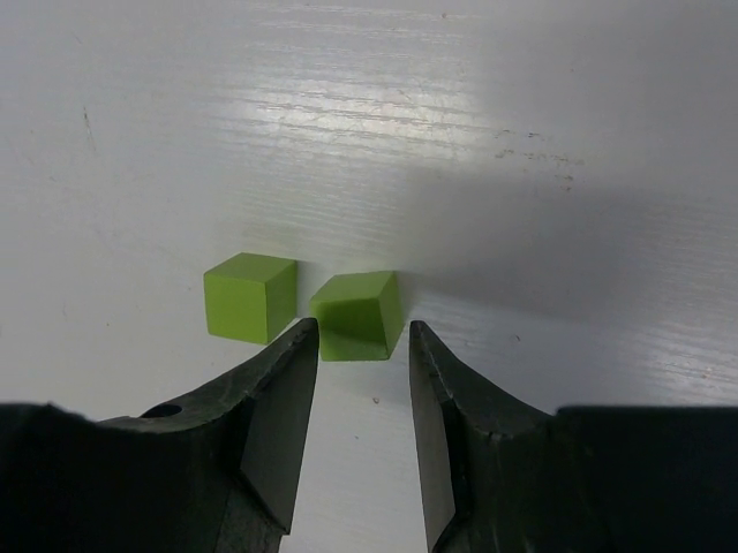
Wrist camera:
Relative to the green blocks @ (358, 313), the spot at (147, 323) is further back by 0.059 metres.
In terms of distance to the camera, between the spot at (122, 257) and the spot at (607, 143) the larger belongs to the spot at (122, 257).
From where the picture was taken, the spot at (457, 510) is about 0.063 metres away.
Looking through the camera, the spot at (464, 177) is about 0.151 metres away.
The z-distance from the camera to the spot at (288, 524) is 0.111 metres.
